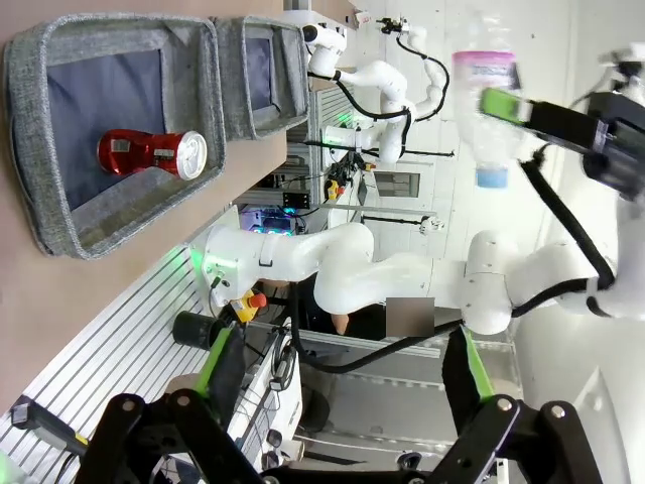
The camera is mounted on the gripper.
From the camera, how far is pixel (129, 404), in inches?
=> 3.5 inches
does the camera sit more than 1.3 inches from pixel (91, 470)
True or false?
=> true
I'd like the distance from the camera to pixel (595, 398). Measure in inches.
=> 73.3 inches
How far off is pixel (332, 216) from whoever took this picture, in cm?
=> 201.6 centimetres
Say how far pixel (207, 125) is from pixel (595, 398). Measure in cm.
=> 270.9 centimetres
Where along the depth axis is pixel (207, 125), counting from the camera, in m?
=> 0.478 metres
